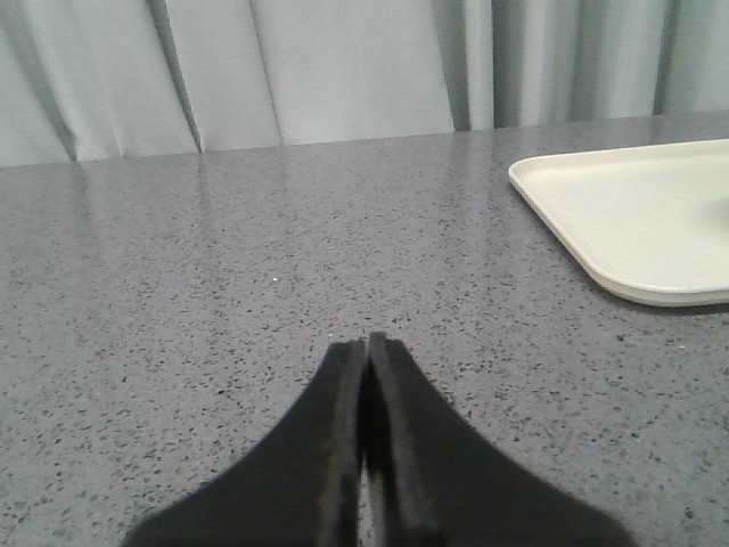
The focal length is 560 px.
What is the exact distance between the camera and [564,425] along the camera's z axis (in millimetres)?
202

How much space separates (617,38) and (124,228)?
50.5 cm

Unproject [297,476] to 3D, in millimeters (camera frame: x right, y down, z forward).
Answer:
(-8, 27, 68)

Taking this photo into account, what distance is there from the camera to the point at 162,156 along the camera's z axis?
595 mm

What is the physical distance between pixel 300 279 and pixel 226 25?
1.094ft

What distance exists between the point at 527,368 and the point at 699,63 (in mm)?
524

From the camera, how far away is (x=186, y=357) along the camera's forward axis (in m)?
0.26

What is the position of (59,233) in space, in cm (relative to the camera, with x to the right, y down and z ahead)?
(-22.6, -1.1, 41.6)

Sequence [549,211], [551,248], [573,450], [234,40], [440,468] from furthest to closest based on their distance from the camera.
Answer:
[234,40], [549,211], [551,248], [573,450], [440,468]

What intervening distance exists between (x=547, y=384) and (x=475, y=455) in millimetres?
162

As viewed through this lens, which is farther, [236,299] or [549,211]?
[549,211]

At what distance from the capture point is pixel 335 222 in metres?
0.39

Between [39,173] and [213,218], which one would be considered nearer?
[213,218]

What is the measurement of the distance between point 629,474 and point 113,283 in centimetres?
28.6

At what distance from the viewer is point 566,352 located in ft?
0.79

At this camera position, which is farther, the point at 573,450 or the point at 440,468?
the point at 573,450

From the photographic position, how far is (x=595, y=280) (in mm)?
292

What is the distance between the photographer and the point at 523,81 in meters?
0.58

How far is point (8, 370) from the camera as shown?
26.1cm

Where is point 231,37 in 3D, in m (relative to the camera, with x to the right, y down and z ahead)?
(-0.129, -0.204, 0.544)

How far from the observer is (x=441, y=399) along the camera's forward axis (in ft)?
0.30

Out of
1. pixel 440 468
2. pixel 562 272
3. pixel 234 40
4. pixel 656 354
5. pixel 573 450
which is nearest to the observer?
pixel 440 468

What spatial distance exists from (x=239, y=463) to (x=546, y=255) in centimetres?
27.9
